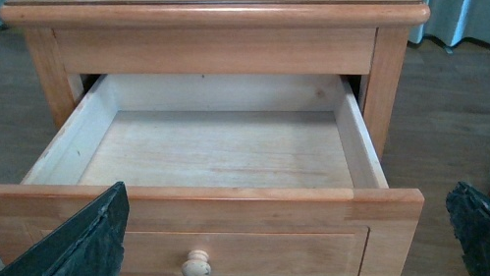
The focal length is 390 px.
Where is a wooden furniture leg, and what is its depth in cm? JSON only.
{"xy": [379, 86], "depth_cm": 48.1}
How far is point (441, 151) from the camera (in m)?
0.974
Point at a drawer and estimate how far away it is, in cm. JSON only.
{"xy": [252, 170], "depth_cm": 49.0}
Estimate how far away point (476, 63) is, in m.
1.398
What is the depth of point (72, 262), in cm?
7.3
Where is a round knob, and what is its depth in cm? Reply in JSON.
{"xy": [195, 268], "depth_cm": 32.8}
